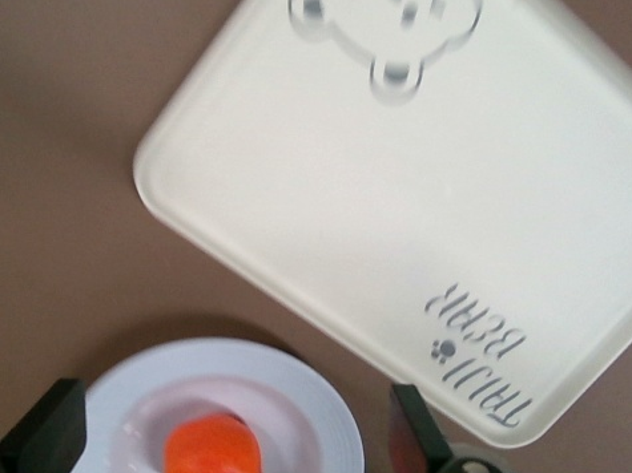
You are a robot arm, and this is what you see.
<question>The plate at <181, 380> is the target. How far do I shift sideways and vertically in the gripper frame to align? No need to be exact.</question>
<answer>left by 0.05 m, down by 0.07 m</answer>
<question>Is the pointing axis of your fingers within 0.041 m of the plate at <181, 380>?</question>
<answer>no</answer>
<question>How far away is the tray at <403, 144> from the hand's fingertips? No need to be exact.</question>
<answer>0.24 m</answer>
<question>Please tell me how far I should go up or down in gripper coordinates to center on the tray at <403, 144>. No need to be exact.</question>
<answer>up by 0.10 m</answer>
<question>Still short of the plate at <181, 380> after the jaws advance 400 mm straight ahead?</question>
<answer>no</answer>
